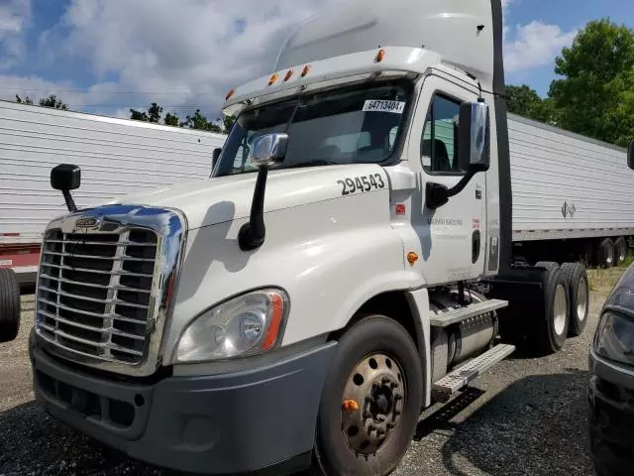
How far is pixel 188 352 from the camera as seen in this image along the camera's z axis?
248cm

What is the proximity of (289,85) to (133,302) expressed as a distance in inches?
91.7

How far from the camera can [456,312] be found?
4117 mm

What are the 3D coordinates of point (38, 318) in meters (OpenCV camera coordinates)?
(-1.71, 0.49, 3.31)

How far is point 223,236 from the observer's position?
267 centimetres

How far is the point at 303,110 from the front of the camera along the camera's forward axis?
4.12 meters

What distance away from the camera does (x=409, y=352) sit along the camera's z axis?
3303 millimetres

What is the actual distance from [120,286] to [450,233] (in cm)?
247

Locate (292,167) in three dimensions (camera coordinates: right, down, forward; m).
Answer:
(-0.17, -0.50, 3.82)

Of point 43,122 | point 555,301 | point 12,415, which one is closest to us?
point 12,415

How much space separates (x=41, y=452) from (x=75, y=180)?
1.88 metres

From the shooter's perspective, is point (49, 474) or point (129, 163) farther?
point (129, 163)

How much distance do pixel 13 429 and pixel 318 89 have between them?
345 centimetres

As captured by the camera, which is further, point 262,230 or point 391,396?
point 391,396

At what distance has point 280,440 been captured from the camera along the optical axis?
8.21ft

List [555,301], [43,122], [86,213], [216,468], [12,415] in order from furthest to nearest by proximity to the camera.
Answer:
1. [43,122]
2. [555,301]
3. [12,415]
4. [86,213]
5. [216,468]

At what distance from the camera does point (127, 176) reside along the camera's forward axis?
11.4 metres

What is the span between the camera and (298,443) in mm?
2578

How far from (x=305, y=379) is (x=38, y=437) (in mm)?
2490

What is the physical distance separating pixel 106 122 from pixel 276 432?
9.95m

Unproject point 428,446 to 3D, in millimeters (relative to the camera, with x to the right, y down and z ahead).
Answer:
(775, 1450, 3756)

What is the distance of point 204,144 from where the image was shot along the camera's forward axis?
12719 millimetres

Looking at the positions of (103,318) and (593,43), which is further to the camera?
(593,43)
